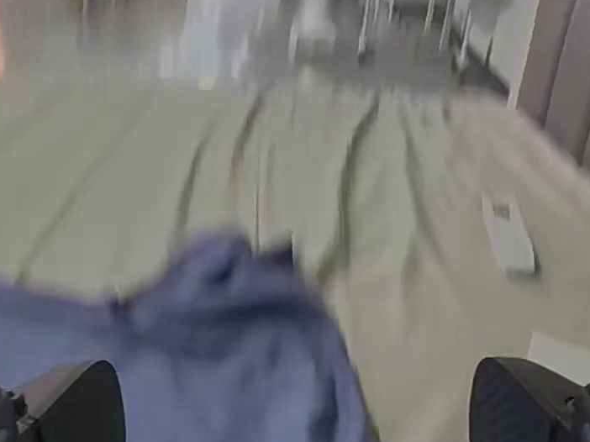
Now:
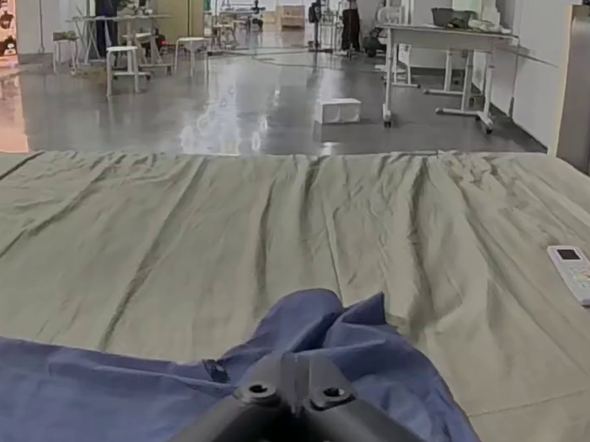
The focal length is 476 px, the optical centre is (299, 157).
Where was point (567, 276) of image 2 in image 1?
[495, 238]
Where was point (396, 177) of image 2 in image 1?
[342, 117]
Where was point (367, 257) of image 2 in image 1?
[293, 199]
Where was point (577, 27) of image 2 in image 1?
out of view
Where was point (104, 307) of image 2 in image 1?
[29, 235]
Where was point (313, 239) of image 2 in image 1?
[244, 175]
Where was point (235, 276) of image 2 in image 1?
[159, 209]
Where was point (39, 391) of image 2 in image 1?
out of view
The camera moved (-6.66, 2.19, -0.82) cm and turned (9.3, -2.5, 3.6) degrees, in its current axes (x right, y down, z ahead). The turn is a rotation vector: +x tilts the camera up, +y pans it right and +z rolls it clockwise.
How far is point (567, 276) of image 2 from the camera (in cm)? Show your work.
Same point in image 1: (495, 238)
Lens distortion: too large to triangulate
Estimated depth ≈ 56.0 cm
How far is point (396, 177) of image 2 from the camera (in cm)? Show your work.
Same point in image 1: (342, 117)
Lens distortion: small
Corrected for the turn = (342, 117) rotated by (-9.3, 2.5, -3.6) degrees = (363, 191)
Disparity in x = 363 − 396 = -33 px
Pixels from centre = 363 − 299 = 64 px
Depth = (focal length × move right − pixels from centre × move ahead) / disparity = (476 × (-6.66) − 64 × (-0.82)) / (-33) = (-3170.16 − (-52.48)) / (-33) = -3117.68 / (-33) = 94.5 cm
